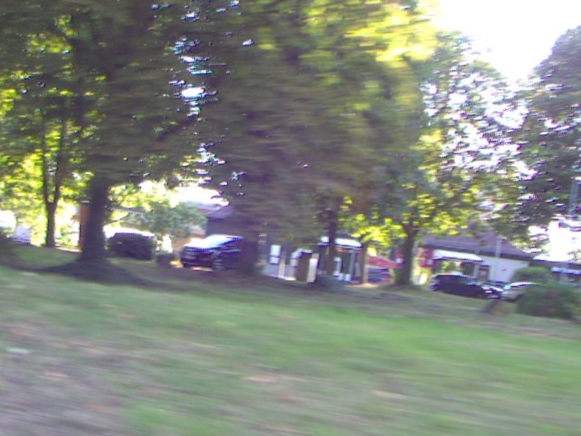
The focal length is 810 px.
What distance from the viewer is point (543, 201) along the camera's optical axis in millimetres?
42298

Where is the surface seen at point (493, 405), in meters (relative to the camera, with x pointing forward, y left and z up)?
(6.46, -1.49, -1.37)

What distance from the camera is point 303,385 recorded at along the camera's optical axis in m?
6.51

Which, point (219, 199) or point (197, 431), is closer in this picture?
point (197, 431)

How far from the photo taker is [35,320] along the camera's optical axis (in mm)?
7556

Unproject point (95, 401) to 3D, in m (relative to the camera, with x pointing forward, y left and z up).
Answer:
(5.82, 1.43, -1.30)

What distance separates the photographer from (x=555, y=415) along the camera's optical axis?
21.1ft

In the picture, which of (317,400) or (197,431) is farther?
(317,400)

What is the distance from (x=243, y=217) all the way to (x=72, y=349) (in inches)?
249

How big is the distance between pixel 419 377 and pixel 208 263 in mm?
24366

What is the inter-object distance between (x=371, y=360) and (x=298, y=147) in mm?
6593

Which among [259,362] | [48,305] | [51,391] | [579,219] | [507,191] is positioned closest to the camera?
[51,391]

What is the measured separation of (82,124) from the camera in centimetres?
1714

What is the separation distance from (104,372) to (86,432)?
1010mm

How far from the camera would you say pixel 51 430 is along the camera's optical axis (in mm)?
5351

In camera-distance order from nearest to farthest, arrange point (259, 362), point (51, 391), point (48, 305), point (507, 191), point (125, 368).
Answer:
point (51, 391) < point (125, 368) < point (259, 362) < point (48, 305) < point (507, 191)

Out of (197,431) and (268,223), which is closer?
(197,431)

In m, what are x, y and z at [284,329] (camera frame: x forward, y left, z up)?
(8.25, 0.07, -1.07)

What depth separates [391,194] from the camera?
29.7 metres

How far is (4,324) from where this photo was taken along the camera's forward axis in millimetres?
7419

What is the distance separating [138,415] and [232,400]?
0.87 metres

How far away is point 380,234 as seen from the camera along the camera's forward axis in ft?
169

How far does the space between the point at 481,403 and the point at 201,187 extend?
7.55 metres
